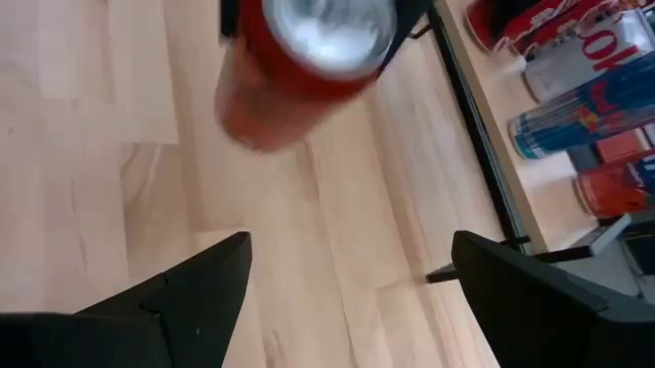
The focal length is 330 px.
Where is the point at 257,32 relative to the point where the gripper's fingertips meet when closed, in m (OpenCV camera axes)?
(-0.034, -0.072, 0.005)

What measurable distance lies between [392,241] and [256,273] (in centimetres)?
18.1

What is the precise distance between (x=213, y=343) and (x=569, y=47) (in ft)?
1.65

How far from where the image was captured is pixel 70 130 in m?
0.24

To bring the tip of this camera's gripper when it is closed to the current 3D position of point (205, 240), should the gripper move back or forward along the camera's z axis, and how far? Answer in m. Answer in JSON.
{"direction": "forward", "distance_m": 0.162}

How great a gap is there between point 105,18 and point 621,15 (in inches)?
20.69

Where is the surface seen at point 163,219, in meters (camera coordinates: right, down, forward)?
(-0.126, 0.026, 0.258)

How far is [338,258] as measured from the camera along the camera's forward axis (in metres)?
0.34

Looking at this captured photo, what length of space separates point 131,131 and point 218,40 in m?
0.14

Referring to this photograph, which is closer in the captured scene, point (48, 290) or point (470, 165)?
point (48, 290)

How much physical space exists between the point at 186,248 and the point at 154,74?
0.518 ft

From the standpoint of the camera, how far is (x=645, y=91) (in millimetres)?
268

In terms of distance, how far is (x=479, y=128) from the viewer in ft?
2.12

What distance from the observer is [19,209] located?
0.21 metres

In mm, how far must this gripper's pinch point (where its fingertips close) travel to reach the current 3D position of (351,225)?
263

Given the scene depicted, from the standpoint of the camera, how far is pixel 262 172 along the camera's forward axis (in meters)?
0.33

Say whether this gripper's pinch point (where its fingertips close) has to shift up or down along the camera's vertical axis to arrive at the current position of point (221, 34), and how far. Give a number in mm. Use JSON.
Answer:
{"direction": "up", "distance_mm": 80}

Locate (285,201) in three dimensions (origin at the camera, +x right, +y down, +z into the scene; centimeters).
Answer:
(-3.9, 1.6, 32.9)

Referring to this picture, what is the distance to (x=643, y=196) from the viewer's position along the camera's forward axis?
37.3cm

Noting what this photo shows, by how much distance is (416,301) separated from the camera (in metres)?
0.39

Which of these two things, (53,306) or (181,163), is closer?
(53,306)

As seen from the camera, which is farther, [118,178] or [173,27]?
[173,27]

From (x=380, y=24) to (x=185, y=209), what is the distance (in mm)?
209

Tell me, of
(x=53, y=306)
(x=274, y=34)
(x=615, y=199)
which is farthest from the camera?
(x=615, y=199)

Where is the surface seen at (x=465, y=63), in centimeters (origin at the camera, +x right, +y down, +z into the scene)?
(15.2, -13.2, 35.8)

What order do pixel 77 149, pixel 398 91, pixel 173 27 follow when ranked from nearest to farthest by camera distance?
pixel 77 149 → pixel 173 27 → pixel 398 91

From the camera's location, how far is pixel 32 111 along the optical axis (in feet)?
0.76
